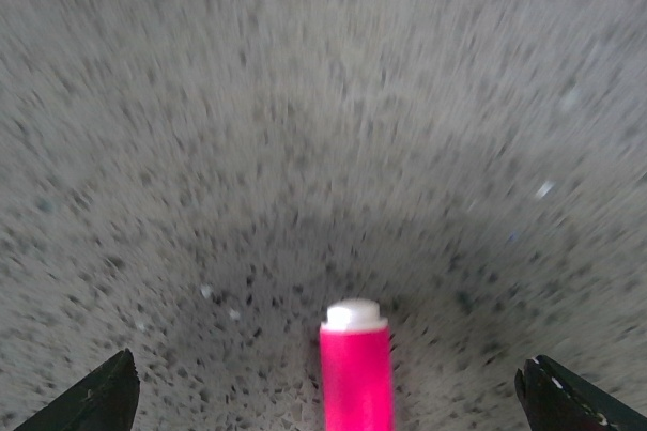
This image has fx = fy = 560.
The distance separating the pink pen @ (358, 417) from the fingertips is 20 mm.
